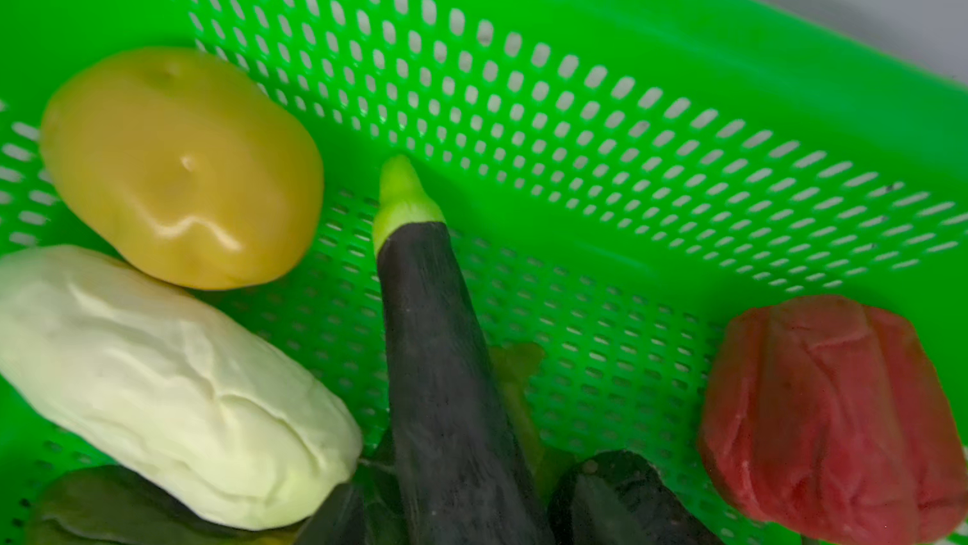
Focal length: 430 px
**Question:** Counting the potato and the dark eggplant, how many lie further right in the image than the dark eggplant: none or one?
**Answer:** none

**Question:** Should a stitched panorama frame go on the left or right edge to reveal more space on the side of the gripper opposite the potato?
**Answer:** right

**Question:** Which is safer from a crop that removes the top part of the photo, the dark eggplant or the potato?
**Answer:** the dark eggplant

